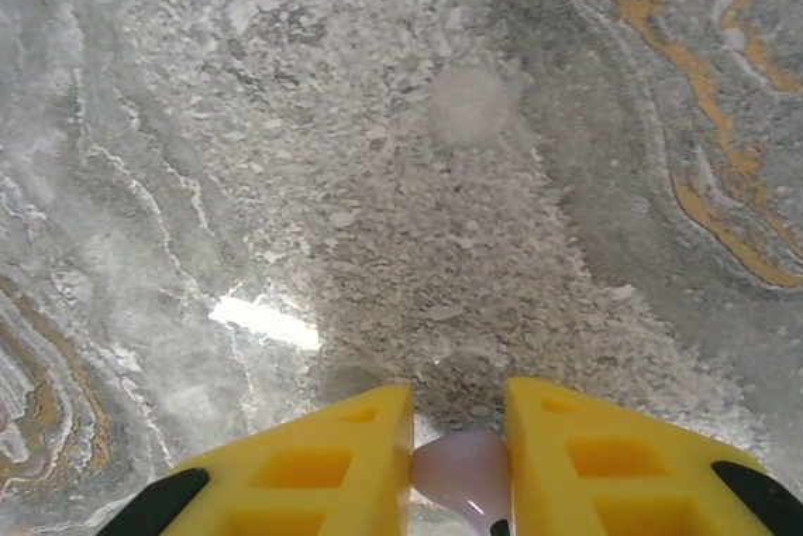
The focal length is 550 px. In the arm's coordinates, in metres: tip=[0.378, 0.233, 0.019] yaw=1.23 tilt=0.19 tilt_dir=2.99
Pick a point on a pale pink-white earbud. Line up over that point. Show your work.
Pale pink-white earbud: pixel (458, 473)
Going straight down, the gripper lands at: (459, 394)
Error right in the picture ≈ -0.001 m
Error up in the picture ≈ -0.007 m
Picture right, in the arm's axes = (cos(yaw), sin(yaw)) = (cos(1.23), sin(1.23)) = (0.334, 0.942)
Picture up, in the arm's axes = (-sin(yaw), cos(yaw)) = (-0.942, 0.334)
Move = error right × picture right + error up × picture up = -0.001 × (0.334, 0.942) + (-0.007) × (-0.942, 0.334) = (0.006, -0.003) m
Target = tip + move = (0.378, 0.233) + (0.006, -0.003) = (0.384, 0.230) m
Distance to move = √(0.006² + (-0.003)²) = 0.007 m
Lined up before the move (within 0.02 m)? 0.007 < 0.02, so yes
